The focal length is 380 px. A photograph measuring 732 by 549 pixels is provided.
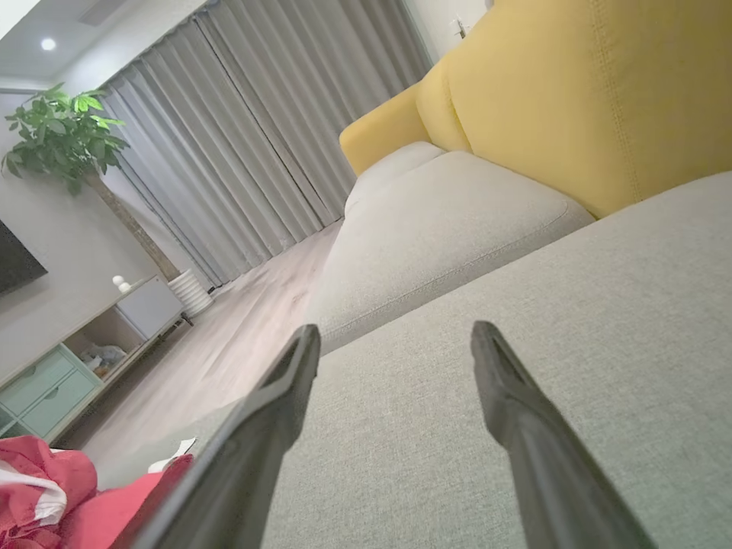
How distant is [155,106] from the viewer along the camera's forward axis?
353.5 cm

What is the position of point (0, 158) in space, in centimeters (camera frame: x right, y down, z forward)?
(-248.7, -78.6, 267.5)

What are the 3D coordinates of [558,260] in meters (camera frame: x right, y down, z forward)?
(0.200, -0.015, 0.380)

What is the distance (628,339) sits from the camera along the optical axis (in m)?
0.237

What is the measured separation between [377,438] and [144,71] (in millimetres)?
4136

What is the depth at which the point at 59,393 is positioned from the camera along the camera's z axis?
1.964 m

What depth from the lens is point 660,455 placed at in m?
0.167

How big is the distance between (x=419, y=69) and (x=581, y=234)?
3.390m

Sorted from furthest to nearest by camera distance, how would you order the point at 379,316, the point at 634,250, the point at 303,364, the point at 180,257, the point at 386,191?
the point at 180,257
the point at 386,191
the point at 379,316
the point at 634,250
the point at 303,364

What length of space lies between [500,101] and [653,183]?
0.462 meters

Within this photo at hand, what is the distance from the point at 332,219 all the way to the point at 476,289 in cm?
347.7

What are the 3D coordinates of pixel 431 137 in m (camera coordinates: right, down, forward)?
(0.413, -0.848, 2.386)

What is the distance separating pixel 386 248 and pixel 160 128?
11.930 feet

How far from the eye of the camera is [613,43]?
0.445 meters

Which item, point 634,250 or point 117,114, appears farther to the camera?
point 117,114

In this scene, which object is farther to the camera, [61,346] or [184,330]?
[184,330]

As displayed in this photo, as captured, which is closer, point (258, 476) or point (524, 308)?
point (258, 476)

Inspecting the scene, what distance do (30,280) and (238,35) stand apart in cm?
244.5

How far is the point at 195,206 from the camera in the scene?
383.1 centimetres

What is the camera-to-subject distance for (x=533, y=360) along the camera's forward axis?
0.866 feet

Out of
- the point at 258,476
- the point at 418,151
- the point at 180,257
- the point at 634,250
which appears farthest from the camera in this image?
the point at 180,257

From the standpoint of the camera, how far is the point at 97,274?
2.919m

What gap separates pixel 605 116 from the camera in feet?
1.616
